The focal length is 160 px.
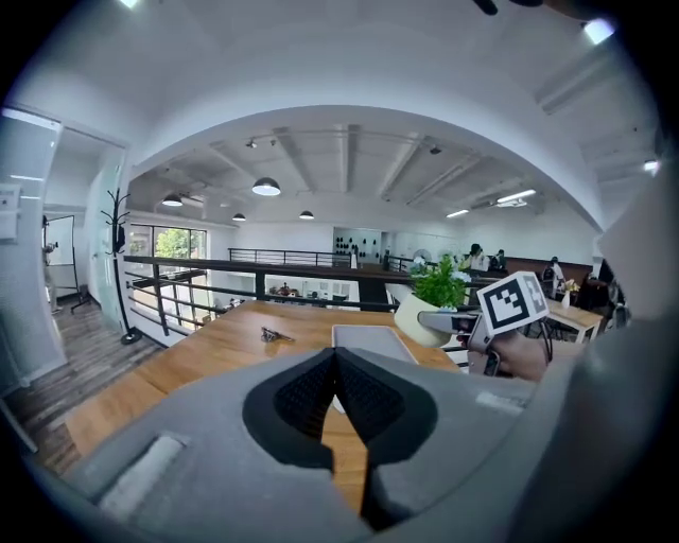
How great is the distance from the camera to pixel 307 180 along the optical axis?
5.39 metres

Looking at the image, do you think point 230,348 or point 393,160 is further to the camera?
point 393,160

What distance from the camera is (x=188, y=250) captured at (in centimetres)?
526.9

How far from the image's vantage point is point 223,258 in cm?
680.3

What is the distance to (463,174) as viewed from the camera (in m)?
3.46

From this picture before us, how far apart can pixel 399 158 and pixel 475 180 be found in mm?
2477

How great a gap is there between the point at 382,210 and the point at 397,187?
4.868 ft

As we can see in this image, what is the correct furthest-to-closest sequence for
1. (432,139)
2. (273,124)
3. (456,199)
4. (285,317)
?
(456,199) > (432,139) > (273,124) > (285,317)

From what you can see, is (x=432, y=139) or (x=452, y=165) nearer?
(x=432, y=139)

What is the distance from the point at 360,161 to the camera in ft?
14.10

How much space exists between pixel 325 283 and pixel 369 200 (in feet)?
14.50

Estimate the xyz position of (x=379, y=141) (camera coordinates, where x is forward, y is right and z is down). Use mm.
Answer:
(3255, 1043, -3111)

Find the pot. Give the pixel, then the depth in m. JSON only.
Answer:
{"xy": [412, 315], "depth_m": 0.291}

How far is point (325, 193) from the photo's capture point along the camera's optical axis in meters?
6.72

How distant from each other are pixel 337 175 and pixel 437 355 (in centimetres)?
596.8

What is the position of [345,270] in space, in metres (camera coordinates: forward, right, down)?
(1.061, 0.057, 0.020)

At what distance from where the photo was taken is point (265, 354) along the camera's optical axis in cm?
47.9

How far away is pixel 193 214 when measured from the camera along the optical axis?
4.54 meters
